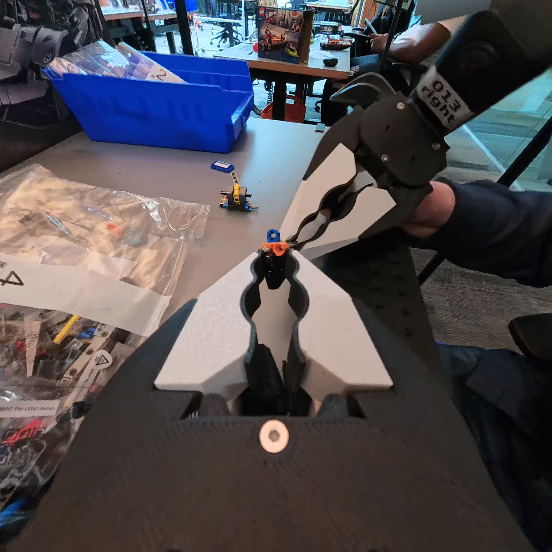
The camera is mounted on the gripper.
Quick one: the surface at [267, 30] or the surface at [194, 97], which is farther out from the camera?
The surface at [267, 30]
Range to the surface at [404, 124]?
0.17 m
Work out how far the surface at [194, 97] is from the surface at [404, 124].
0.33 m
